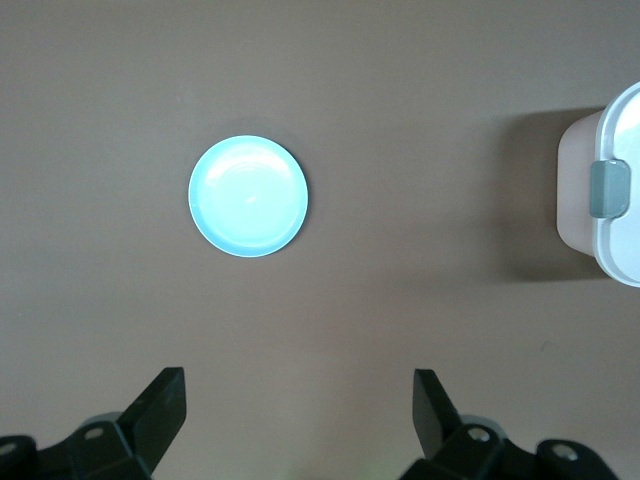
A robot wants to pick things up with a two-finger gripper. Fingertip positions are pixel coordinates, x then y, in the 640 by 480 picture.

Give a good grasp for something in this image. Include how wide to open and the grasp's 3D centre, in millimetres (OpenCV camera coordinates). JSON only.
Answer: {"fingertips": [[238, 130], [244, 163]], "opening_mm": 50, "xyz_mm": [-126, -149, 594]}

